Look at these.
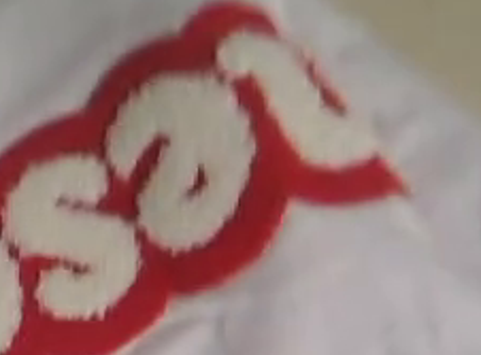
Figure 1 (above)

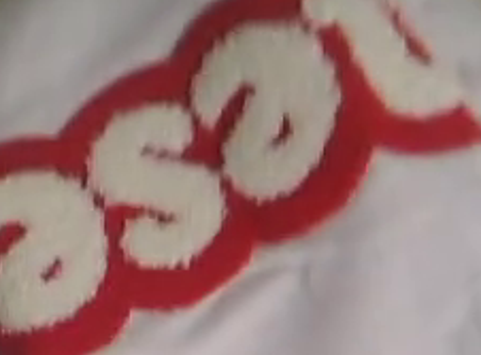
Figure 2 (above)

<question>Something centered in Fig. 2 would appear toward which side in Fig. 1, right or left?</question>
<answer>left</answer>
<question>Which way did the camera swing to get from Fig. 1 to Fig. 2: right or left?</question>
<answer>left</answer>
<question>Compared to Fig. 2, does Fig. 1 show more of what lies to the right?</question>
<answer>yes</answer>
